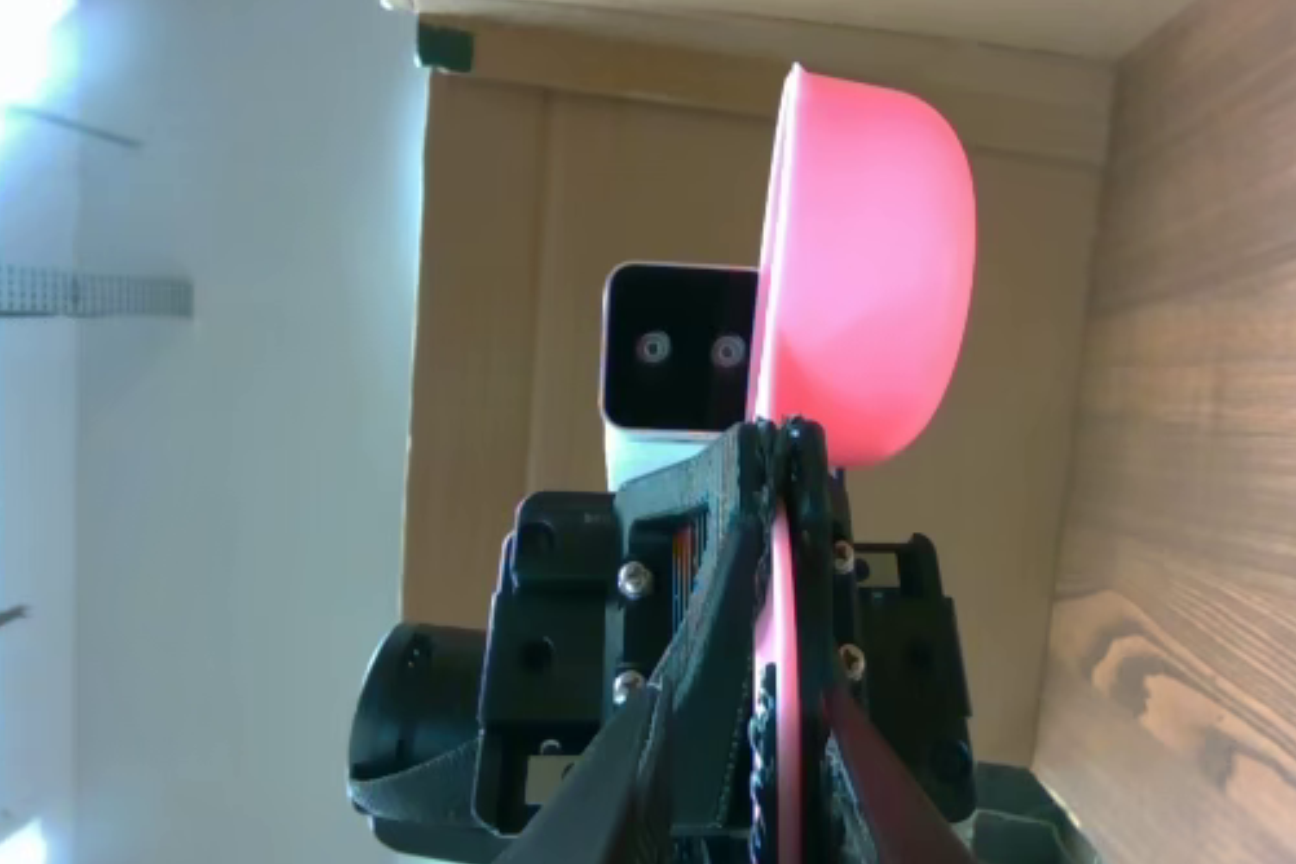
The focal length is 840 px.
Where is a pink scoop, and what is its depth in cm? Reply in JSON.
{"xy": [867, 228], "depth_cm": 13.4}
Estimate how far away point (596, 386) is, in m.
0.895
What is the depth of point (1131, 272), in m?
0.819
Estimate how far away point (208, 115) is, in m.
1.723
